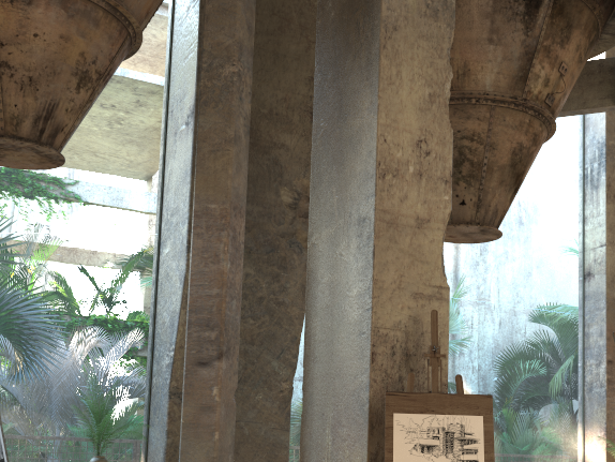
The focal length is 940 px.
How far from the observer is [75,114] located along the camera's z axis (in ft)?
28.2

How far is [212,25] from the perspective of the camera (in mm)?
8031

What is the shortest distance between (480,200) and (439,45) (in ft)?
11.1

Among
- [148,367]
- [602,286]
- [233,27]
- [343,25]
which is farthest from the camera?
[148,367]

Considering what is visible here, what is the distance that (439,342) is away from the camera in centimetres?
649

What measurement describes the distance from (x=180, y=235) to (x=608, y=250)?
7.34 m

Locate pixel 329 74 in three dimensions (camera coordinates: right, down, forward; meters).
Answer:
(0.18, -1.20, 7.51)

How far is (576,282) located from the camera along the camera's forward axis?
59260 mm

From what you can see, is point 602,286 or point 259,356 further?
point 602,286

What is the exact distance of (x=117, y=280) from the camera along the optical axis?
1911 inches

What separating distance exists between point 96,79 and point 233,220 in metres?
2.04

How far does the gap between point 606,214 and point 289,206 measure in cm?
632

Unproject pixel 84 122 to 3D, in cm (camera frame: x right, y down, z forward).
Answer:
(-1107, -528, 4944)

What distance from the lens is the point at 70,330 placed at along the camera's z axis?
146ft

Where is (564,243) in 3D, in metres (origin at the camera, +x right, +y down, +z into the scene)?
(16.21, 0.75, 58.67)

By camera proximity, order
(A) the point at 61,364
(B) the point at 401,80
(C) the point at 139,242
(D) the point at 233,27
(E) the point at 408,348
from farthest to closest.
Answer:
(A) the point at 61,364
(C) the point at 139,242
(D) the point at 233,27
(B) the point at 401,80
(E) the point at 408,348

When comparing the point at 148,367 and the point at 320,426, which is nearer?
the point at 320,426

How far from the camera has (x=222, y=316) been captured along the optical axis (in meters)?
7.37

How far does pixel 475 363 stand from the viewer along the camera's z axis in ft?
175

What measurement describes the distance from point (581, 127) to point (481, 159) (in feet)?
135

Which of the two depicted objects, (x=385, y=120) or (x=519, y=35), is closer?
(x=385, y=120)

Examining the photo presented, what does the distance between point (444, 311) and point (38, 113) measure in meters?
3.95

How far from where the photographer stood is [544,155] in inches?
2289
